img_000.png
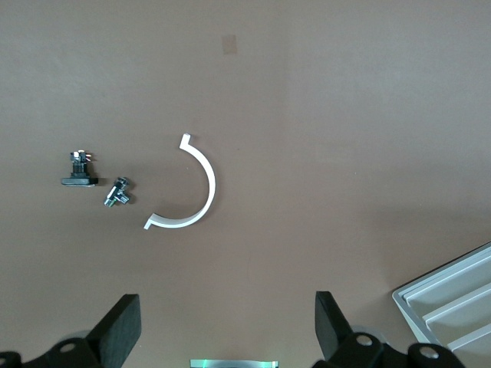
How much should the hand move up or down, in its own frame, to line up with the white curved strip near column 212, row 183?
0.036 m up
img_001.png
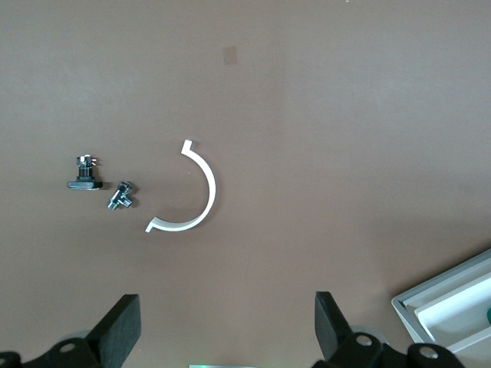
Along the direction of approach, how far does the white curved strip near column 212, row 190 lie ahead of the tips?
0.399 m
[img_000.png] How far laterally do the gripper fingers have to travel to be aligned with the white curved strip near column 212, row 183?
0.055 m to the left
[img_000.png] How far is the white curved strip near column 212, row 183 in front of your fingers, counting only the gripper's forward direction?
0.383 m
